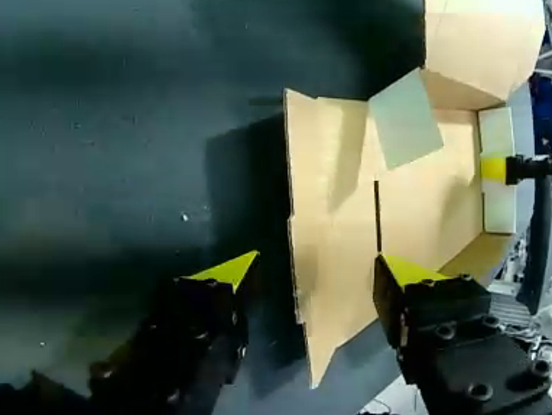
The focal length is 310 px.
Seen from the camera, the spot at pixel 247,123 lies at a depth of 123 millimetres.
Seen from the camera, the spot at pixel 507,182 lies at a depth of 233 millimetres.
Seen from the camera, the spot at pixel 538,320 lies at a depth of 1243 millimetres.
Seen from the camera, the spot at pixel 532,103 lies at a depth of 2821 millimetres.
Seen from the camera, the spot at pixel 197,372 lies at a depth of 65 millimetres.
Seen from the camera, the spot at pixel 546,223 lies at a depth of 881 millimetres.
